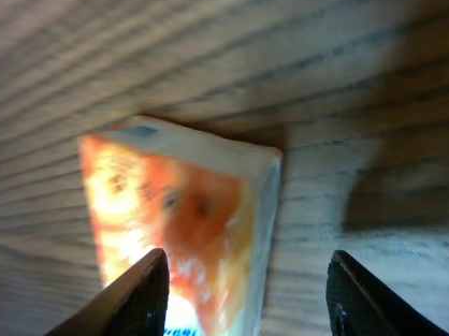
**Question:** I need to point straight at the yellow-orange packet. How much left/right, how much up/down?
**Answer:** left 1.7 centimeters, then up 2.3 centimeters

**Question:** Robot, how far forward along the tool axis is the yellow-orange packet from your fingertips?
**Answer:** 0.7 centimeters

